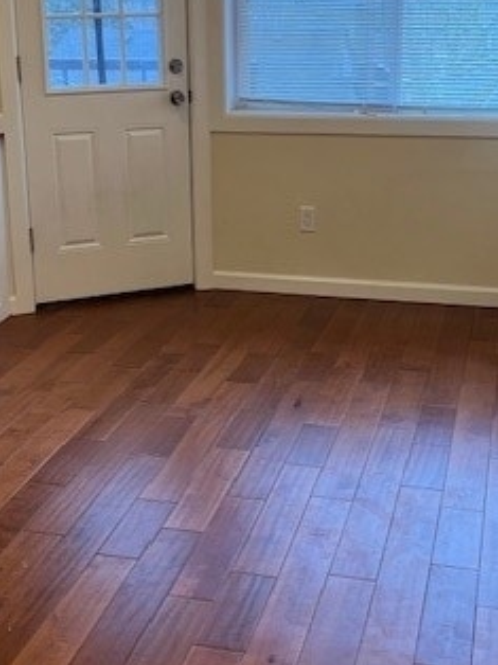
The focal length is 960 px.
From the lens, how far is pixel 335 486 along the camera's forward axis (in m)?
2.83

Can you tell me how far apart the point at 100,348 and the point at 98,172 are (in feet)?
2.83

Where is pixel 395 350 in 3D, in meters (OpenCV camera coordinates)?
(0.58, 0.07, 3.85)

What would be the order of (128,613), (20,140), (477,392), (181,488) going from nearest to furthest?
(128,613)
(181,488)
(477,392)
(20,140)

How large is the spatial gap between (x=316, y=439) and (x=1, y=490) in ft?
3.23

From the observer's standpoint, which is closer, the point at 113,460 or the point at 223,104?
the point at 113,460

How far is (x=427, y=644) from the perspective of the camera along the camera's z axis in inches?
85.6

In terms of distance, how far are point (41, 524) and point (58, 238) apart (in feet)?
6.25

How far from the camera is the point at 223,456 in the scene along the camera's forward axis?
9.87ft

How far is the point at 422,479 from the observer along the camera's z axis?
2.86 metres

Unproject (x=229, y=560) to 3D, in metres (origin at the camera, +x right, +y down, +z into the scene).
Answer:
(-0.05, 0.57, 2.49)

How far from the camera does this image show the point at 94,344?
3951 millimetres

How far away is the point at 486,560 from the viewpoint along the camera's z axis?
2480 mm

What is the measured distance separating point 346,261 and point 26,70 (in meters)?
1.66

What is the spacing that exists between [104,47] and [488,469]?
244cm

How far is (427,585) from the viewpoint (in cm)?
238

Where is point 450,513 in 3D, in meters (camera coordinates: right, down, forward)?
(0.55, 0.49, 2.69)

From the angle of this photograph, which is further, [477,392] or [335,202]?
[335,202]

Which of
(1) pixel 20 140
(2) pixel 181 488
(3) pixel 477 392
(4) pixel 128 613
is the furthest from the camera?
(1) pixel 20 140

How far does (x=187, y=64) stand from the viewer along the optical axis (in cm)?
425

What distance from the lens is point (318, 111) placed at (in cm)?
428

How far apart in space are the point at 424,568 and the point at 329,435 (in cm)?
76

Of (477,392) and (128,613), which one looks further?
(477,392)
